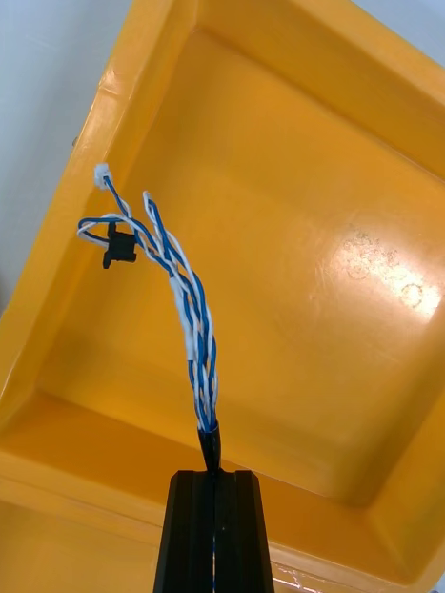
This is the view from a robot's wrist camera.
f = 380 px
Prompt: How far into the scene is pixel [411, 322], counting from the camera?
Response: About 29.6 centimetres.

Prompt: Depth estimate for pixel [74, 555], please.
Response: About 30.1 centimetres.

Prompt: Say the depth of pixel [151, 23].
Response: About 16.9 centimetres.

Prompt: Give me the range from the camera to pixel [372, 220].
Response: About 27.3 centimetres.

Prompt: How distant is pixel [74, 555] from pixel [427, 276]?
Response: About 35.9 centimetres.

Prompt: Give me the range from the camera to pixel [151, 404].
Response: About 28.1 centimetres.

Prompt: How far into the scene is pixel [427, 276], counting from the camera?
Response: About 28.8 centimetres.

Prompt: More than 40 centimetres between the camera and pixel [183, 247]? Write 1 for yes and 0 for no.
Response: 0

